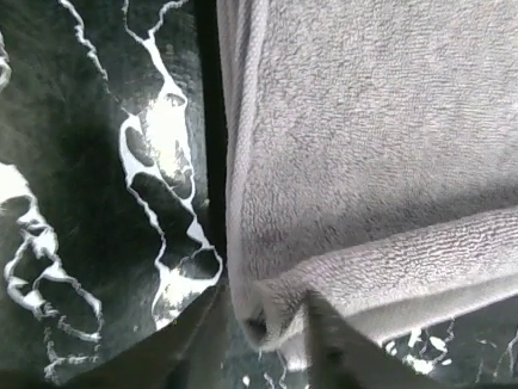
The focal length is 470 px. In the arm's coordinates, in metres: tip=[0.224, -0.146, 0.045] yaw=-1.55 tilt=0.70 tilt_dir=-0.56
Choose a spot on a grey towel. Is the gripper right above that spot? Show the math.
Grey towel: pixel (439, 110)
Where the gripper would land: (264, 300)
Error right in the image: about 0.092 m
Error up in the image: about 0.058 m
Image right, in the arm's axes = (cos(yaw), sin(yaw)) = (cos(-1.55), sin(-1.55)) = (0.021, -1.000)
Image up, in the arm's axes = (-sin(yaw), cos(yaw)) = (1.000, 0.021)
Move = error right * image right + error up * image up = 0.092 * (0.021, -1.000) + 0.058 * (1.000, 0.021) = (0.060, -0.091) m
New position = tip + move = (0.224, -0.146) + (0.060, -0.091) = (0.284, -0.237) m
Length of the move = sqrt(0.060^2 + (-0.091)^2) = 0.109 m
Lined up (within 0.02 m)? 0.109 >= 0.02, so no
